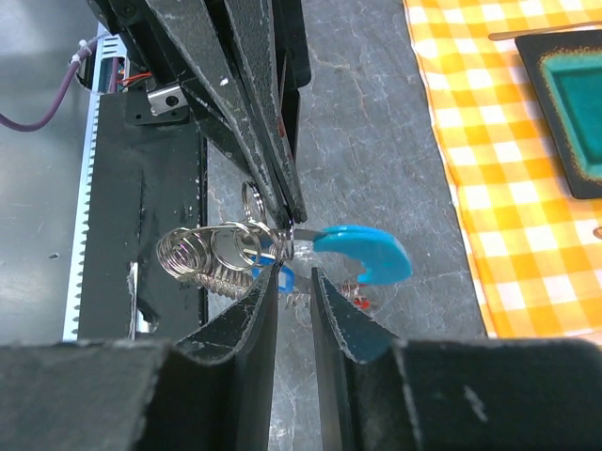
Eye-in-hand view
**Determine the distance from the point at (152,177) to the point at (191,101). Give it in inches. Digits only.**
9.7

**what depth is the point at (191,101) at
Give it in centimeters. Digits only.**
16.9

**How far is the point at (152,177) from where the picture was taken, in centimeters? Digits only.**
39.1

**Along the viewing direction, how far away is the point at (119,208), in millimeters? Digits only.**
378

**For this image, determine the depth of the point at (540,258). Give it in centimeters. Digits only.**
35.2

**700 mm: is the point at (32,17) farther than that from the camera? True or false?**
False

